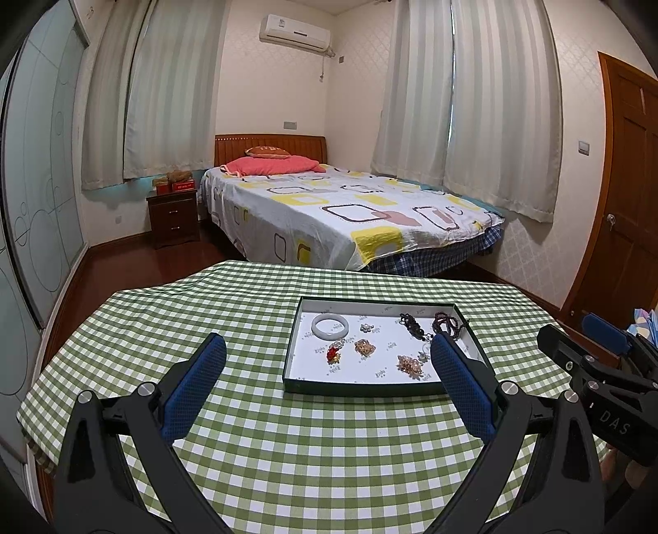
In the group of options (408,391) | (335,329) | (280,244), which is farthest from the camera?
(280,244)

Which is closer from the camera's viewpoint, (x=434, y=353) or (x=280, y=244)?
(x=434, y=353)

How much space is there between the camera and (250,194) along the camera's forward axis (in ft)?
4.33

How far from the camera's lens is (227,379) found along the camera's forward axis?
1.113 ft

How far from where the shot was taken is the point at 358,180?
2023 millimetres

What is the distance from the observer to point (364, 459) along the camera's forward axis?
0.794 feet

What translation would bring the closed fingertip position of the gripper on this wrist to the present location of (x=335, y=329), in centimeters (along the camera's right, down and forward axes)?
(1.2, 8.8, 34.1)

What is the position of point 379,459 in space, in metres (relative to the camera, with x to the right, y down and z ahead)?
(0.061, 0.240, 0.241)

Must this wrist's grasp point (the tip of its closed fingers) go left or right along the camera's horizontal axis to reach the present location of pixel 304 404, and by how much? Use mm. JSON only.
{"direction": "left", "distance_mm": 35}

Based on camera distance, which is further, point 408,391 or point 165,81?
point 165,81

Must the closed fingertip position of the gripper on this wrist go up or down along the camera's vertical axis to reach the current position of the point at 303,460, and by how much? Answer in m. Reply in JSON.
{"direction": "down", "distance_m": 0.199}

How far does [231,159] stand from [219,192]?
0.77m

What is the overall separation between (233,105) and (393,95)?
1610 mm

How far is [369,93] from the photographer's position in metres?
2.24

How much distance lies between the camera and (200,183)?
2.17 metres

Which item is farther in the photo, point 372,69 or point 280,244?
point 372,69

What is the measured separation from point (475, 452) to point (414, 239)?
0.77 metres

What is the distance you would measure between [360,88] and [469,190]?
1690 mm

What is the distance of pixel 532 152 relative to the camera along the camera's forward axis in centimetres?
117.1

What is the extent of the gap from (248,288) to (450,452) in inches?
21.71

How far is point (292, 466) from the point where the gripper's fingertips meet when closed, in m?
0.23

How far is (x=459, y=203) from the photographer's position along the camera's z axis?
1545mm

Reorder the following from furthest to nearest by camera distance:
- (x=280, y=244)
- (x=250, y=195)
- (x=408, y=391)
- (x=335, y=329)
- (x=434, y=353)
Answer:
(x=250, y=195) > (x=280, y=244) > (x=335, y=329) > (x=408, y=391) > (x=434, y=353)

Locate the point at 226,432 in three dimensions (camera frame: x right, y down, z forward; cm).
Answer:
(-13.4, 21.7, 25.6)

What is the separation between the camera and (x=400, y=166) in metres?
2.08

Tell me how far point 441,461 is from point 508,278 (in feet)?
6.06

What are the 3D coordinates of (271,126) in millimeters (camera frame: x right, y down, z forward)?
(-650, -1558, 2495)
